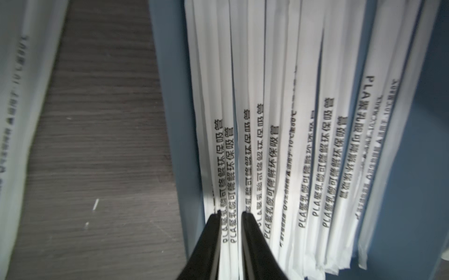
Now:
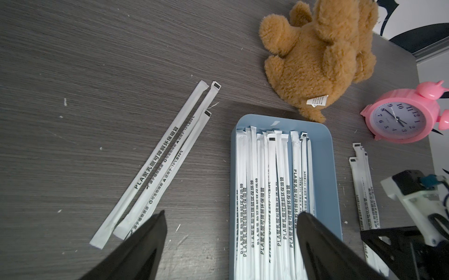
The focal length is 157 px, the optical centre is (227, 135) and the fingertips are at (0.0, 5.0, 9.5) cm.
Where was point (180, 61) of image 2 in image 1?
out of view
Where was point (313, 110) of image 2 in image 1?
out of view
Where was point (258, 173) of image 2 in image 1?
[266, 91]
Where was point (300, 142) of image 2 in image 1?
out of view
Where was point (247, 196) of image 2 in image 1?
[236, 146]
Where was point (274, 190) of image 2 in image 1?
[306, 129]
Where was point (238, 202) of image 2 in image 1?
[211, 161]
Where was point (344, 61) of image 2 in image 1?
out of view
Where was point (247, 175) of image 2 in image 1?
[236, 96]
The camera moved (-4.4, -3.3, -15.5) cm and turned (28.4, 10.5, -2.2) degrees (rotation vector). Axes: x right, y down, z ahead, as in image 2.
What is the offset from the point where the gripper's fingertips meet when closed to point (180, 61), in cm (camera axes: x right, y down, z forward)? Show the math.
Match in image 1: out of view, so can't triangulate
Depth by eye ≈ 25.6 cm
Right of the camera ≈ -7.8 cm
Down from the camera ≈ -11.3 cm
Offset = (right, down, depth) - fingertips = (-7.8, -11.3, 25.6) - (0.0, 5.0, 9.5) = (-7.8, -16.3, 16.1) cm
Would closing now pinch that exact spot? no
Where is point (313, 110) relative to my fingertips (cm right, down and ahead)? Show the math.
Match in image 1: out of view, so can't triangulate
Depth by eye ≈ 27.5 cm
Right of the camera ≈ 14.9 cm
Down from the camera ≈ -4.0 cm
Offset = (right, down, depth) - fingertips = (14.9, -4.0, 27.5) - (0.0, 5.0, 9.5) = (14.9, -9.0, 18.0) cm
Would closing now pinch that exact spot? no
